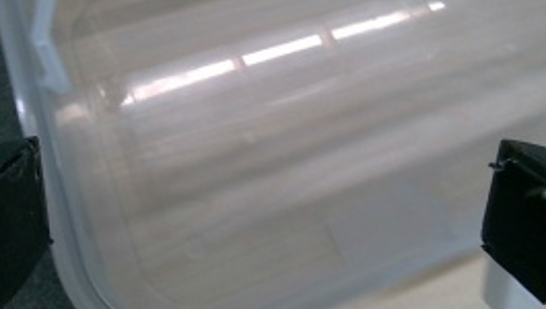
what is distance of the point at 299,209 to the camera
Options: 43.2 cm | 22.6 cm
22.6 cm
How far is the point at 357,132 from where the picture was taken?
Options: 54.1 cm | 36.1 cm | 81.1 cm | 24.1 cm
24.1 cm
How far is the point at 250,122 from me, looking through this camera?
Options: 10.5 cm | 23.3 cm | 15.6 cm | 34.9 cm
23.3 cm
